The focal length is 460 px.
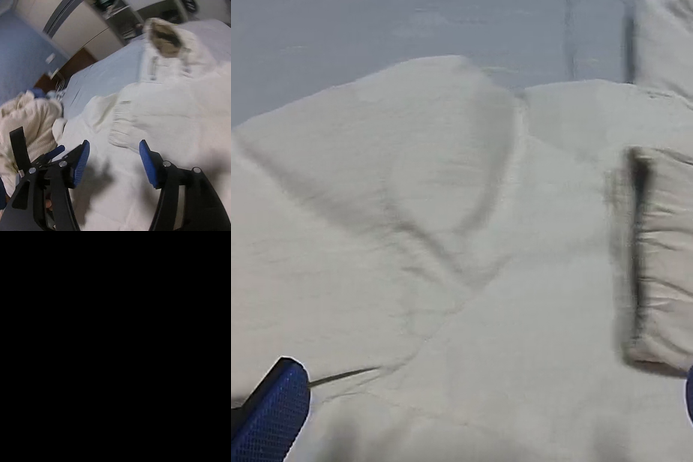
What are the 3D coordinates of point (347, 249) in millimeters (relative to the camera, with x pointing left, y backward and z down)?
(55, -213, 9)

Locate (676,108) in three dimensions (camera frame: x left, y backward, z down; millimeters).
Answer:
(-143, -277, -83)

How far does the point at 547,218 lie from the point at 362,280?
94mm

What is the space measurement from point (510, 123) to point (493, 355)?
0.138 metres

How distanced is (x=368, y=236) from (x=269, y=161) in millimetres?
96

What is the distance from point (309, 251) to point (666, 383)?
17.5 cm

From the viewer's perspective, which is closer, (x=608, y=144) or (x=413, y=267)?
(x=413, y=267)

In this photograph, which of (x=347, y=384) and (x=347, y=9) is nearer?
(x=347, y=384)

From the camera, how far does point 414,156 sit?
221 millimetres

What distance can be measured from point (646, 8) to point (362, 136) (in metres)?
0.279

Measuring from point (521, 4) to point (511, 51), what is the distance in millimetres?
102

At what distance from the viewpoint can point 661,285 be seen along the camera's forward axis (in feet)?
0.631

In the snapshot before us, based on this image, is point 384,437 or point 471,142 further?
point 471,142

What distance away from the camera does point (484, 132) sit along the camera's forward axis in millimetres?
234

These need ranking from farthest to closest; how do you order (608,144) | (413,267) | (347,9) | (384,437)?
(347,9) → (608,144) → (413,267) → (384,437)

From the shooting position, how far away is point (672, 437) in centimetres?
16.4

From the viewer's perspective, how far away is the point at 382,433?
16.1cm

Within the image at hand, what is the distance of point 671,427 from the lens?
0.166m

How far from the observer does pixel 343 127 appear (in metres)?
0.239

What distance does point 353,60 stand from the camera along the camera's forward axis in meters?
0.387

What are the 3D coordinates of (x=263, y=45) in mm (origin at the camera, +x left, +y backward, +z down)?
(208, -418, -191)

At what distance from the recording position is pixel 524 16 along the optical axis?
1.433 feet

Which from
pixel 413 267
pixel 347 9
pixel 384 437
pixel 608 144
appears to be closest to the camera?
pixel 384 437
